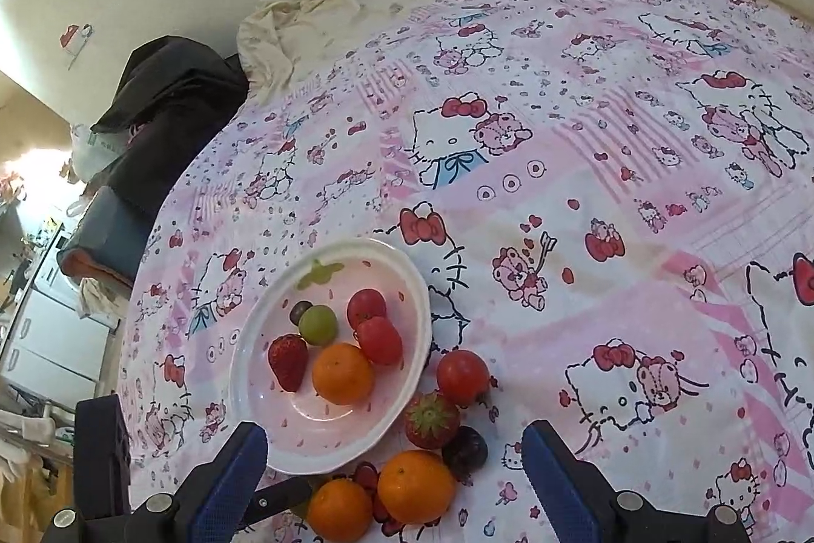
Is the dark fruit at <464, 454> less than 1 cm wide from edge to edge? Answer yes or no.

No.

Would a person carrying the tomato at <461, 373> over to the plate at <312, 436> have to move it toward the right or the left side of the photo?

Left.

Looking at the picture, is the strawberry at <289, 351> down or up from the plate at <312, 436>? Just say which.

Up.

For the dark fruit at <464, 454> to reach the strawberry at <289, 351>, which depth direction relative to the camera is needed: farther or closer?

Farther.

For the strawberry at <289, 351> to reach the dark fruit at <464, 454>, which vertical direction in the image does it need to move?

Down.

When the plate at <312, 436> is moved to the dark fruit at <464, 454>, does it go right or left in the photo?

Right.

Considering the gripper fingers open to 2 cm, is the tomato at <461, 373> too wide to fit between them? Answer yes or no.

Yes.

